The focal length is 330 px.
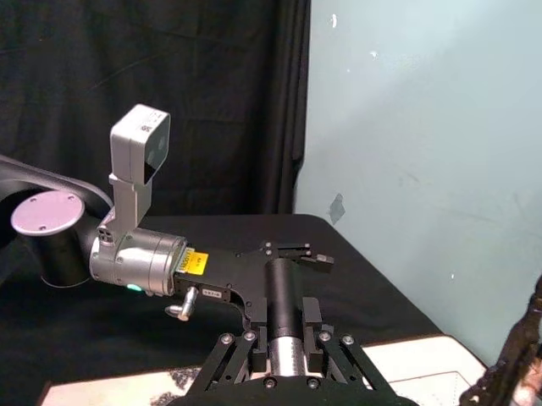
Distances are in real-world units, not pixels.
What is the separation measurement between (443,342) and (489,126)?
27.8cm

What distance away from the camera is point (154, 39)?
74.3 centimetres

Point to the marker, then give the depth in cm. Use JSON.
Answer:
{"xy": [281, 291], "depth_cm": 15.4}

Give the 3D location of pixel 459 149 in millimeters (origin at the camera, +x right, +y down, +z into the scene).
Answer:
(250, -71, 435)

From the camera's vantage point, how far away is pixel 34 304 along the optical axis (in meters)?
0.432

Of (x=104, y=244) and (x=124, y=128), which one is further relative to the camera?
(x=104, y=244)

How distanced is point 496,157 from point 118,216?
41.0cm

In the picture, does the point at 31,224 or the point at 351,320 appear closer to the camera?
the point at 31,224

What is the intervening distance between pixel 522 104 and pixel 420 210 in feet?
0.642

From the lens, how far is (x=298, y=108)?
0.882 meters

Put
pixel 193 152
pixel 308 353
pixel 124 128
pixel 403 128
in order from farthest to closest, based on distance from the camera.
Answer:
pixel 193 152
pixel 403 128
pixel 124 128
pixel 308 353

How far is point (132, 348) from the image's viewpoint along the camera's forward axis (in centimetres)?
38.0

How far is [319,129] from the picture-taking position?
0.823 meters

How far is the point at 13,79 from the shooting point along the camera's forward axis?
0.667 meters

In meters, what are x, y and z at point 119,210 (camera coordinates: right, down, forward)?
(-0.117, 0.006, 0.260)

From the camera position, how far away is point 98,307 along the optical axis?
1.439 feet

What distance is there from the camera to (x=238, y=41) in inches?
32.29

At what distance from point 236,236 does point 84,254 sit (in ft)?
1.328
